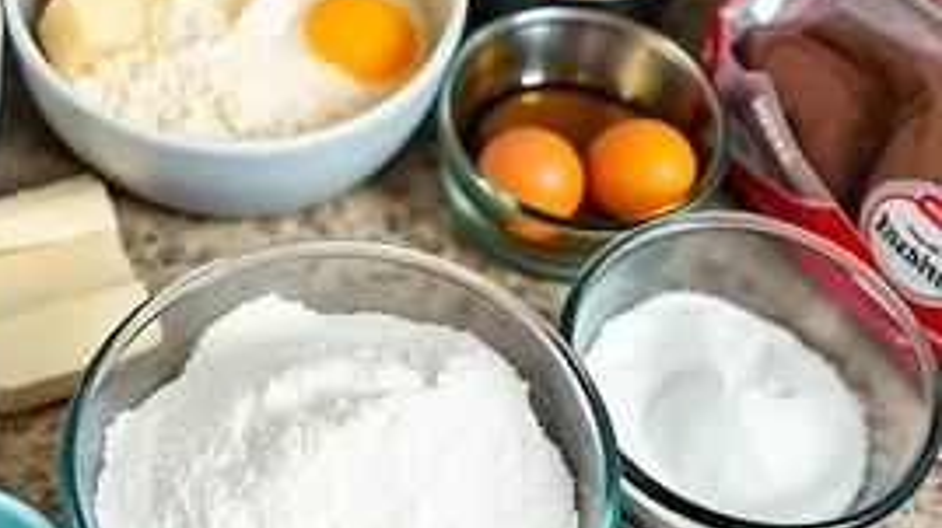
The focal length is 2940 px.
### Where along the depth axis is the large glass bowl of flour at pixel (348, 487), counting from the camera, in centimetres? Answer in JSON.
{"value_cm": 103.8}

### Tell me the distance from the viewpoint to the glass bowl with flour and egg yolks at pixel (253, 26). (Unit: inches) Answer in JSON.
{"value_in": 47.5}

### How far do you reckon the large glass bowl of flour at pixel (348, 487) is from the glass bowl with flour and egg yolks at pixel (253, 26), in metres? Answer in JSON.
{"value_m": 0.245}

